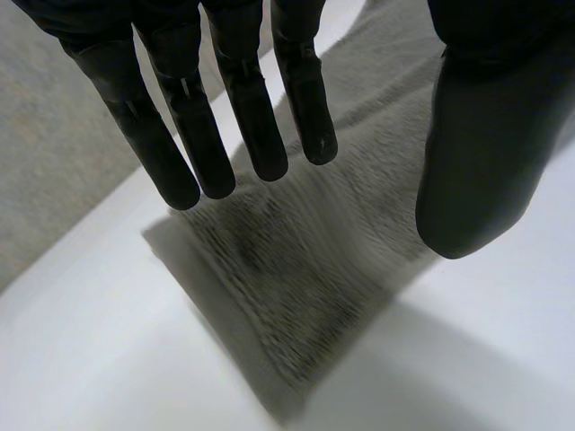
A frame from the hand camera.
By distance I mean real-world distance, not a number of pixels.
A straight line from the spot at pixel (84, 335) to the spot at pixel (536, 335) would be 13.4 inches long.
The camera's distance to the spot at pixel (26, 91) is greater than its distance to the spot at pixel (536, 335) by 14.1 inches.
For the spot at pixel (84, 335) versus the spot at pixel (142, 171), the deeper object is the spot at pixel (142, 171).
The distance from the camera to the spot at pixel (26, 112) comes out to 20.7 inches.
